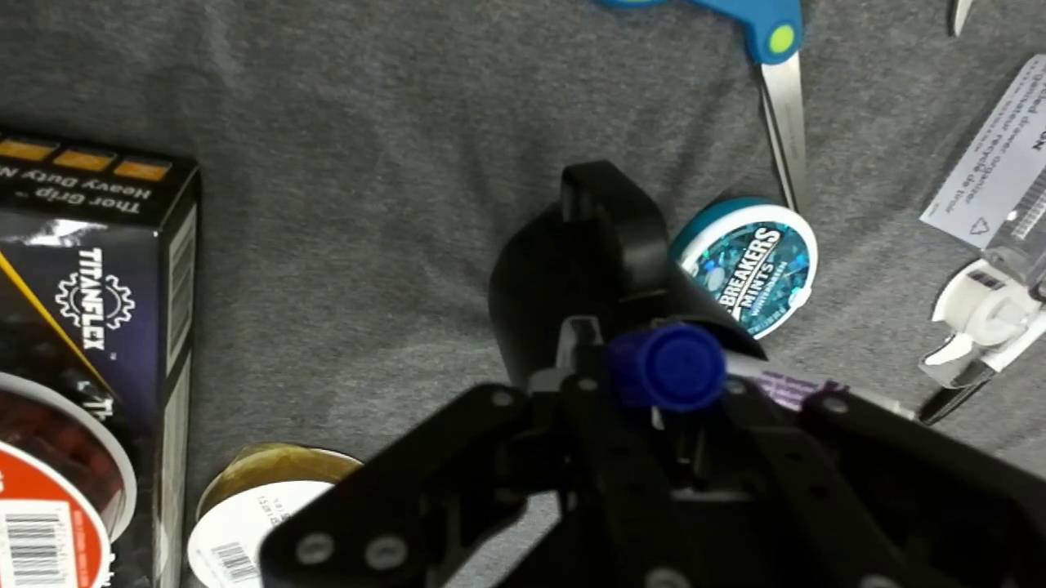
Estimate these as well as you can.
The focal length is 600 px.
Considering only the image's vertical axis, the way the round mint tin @ (746, 243) lies from the blue cap @ (666, 360) is up.
the depth move for the blue cap @ (666, 360) to reach the small handle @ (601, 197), relative to the camera, is farther
The blue cap @ (666, 360) is the target; the vertical direction the small handle needs to travel in the image is down.
With the blue cap @ (666, 360) as reference, camera depth of the round mint tin @ (746, 243): farther.
To be in the horizontal centre of the wrist-camera image, the round mint tin @ (746, 243) would need to be nudged to the left.
